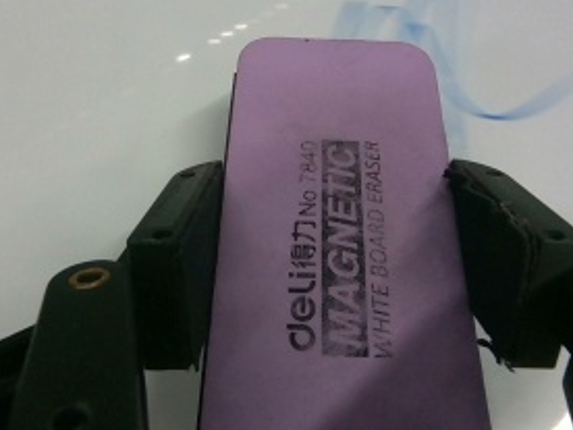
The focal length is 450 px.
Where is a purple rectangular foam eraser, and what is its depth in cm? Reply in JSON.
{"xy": [343, 343], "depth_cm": 7.6}
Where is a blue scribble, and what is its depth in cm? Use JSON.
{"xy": [428, 23], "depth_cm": 16.2}
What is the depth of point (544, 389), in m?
0.106
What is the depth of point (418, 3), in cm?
16.7
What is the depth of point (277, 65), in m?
0.102
